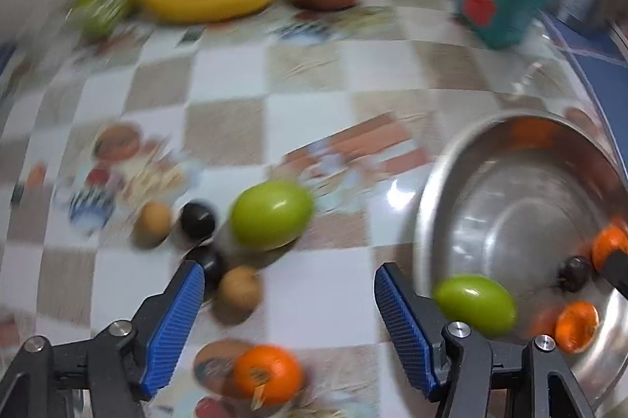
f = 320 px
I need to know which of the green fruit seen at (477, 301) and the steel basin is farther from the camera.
The steel basin
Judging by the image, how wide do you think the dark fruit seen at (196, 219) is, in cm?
2.5 cm
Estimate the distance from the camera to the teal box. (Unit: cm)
22.1 cm
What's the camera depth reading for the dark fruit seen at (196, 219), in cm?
19.3 cm
